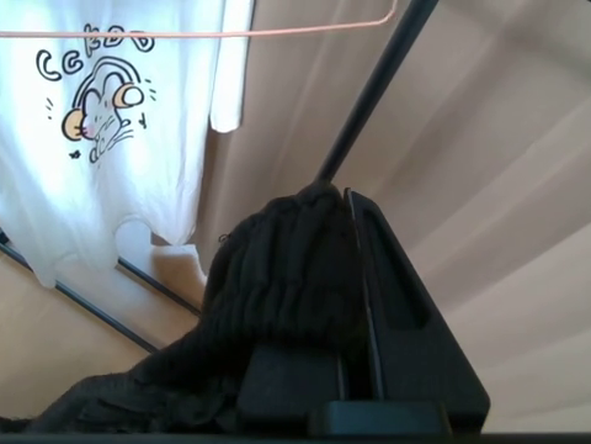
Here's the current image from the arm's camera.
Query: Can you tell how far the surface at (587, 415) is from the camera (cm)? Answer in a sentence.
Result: The surface at (587, 415) is at a depth of 90.1 centimeters.
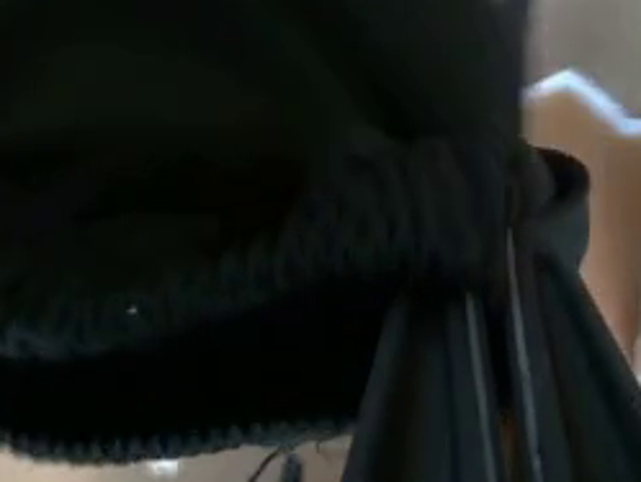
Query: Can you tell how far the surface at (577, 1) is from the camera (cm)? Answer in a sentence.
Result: The surface at (577, 1) is at a depth of 106.2 centimeters.
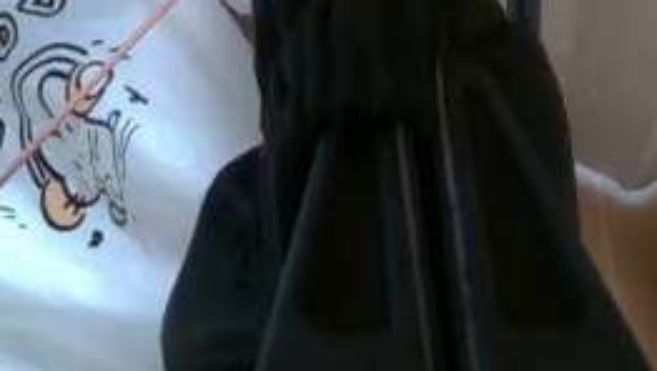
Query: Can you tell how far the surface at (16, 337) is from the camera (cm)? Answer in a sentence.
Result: The surface at (16, 337) is at a depth of 65.7 centimeters.
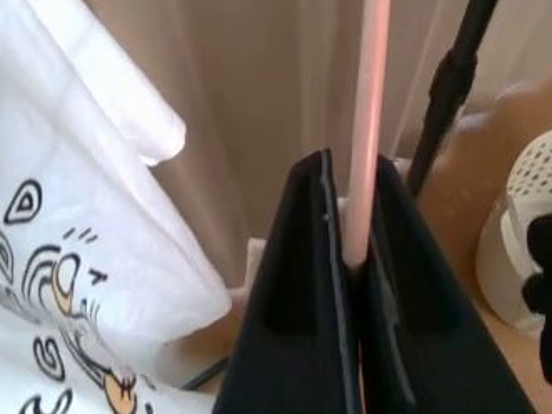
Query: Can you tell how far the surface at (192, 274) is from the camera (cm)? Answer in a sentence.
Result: The surface at (192, 274) is at a depth of 67.3 centimeters.
